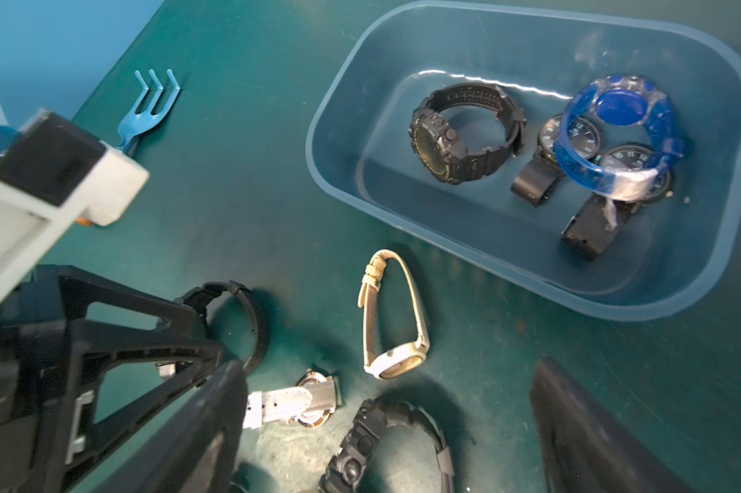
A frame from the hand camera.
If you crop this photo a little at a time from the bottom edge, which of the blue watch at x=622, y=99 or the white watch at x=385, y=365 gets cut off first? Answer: the white watch
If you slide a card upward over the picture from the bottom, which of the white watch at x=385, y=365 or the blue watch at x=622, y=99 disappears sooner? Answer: the white watch
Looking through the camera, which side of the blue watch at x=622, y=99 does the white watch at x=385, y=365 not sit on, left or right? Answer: right
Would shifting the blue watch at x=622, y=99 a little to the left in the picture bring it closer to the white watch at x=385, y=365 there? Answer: yes
